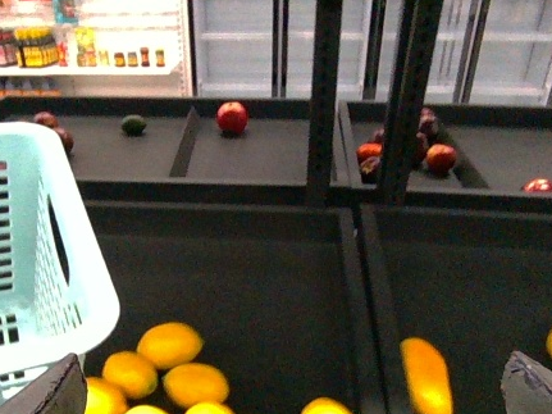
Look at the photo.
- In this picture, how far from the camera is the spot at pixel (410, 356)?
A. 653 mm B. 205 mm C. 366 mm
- A
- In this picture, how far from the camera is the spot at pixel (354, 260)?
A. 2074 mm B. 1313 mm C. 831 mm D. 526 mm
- C
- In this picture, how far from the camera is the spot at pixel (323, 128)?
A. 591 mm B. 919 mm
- B
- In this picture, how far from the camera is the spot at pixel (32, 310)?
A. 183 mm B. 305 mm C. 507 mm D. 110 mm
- C
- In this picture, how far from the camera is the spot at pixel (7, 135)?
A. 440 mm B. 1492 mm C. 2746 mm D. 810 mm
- A
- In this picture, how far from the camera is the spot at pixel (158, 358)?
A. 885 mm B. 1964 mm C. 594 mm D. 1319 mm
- C
